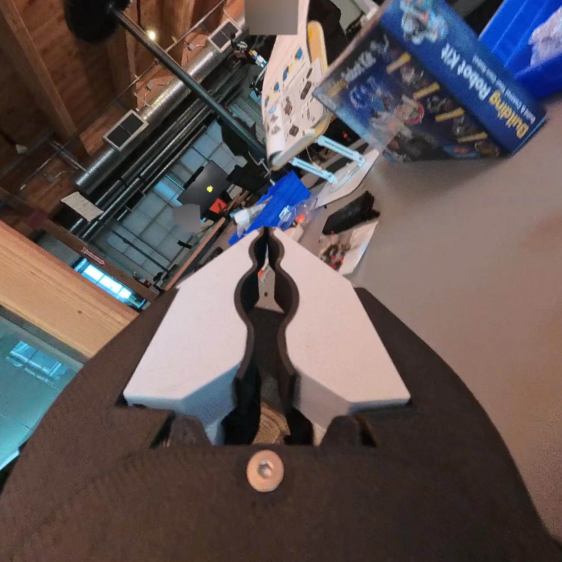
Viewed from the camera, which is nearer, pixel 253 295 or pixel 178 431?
pixel 178 431

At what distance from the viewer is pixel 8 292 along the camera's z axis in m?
0.85

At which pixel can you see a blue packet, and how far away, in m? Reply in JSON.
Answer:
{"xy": [282, 199], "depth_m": 0.968}

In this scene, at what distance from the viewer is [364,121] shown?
538 mm

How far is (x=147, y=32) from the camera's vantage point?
4.16m

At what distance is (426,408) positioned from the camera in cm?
6.5

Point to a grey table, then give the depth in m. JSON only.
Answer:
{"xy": [452, 292], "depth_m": 0.308}

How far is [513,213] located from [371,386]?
1.101 feet

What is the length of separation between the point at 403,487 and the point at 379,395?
0.062ft

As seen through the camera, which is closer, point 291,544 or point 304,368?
point 291,544

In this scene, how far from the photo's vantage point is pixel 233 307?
88 mm

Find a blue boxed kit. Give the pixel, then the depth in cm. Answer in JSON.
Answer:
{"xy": [433, 71], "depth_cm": 31.6}

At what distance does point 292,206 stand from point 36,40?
4.07 m

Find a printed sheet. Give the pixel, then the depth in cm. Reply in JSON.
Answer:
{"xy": [294, 91], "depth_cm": 69.9}

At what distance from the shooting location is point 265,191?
334.2 centimetres

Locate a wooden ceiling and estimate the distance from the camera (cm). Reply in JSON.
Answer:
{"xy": [27, 2], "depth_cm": 254.9}

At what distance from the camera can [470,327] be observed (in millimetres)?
271

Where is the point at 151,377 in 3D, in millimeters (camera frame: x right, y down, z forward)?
(-30, 21, 68)

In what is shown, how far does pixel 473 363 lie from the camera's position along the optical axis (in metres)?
0.25

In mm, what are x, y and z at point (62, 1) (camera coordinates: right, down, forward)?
(-2305, -2955, 2855)

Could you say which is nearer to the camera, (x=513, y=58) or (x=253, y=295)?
(x=253, y=295)

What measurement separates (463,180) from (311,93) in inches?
13.87
